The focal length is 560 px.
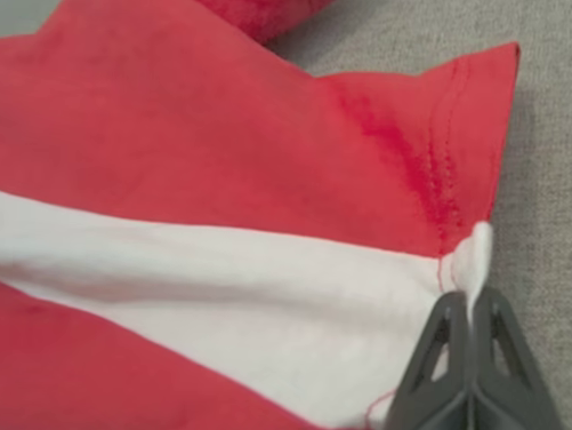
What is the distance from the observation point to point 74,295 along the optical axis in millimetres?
167

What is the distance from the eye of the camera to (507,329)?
0.277ft

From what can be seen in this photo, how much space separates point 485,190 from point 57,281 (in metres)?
0.115

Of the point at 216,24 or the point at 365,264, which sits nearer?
the point at 365,264

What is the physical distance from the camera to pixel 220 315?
0.460 ft

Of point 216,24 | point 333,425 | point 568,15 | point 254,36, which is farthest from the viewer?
point 254,36

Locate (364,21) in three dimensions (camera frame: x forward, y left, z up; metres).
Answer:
(0.203, -0.028, 0.068)

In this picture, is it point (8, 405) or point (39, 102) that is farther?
point (39, 102)

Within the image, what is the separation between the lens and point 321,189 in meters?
0.140

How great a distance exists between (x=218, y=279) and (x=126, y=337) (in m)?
0.031

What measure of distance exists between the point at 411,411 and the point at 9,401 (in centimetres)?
12.4

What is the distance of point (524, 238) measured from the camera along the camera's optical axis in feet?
0.379

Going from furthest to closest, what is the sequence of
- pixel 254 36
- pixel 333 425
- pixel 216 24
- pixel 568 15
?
pixel 254 36 > pixel 216 24 > pixel 568 15 > pixel 333 425

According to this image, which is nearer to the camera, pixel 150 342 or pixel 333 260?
pixel 333 260

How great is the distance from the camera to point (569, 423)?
0.089 metres

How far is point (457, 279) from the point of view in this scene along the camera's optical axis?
4.12 inches

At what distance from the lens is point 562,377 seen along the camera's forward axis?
94 mm

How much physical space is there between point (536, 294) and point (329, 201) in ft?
0.177

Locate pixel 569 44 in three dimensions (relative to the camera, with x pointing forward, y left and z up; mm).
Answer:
(146, -78, 49)

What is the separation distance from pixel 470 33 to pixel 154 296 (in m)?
0.118

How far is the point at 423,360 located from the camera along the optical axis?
84 millimetres

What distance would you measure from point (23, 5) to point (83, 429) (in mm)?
366

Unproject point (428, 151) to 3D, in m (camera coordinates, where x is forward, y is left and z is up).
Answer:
(0.130, -0.033, 0.015)
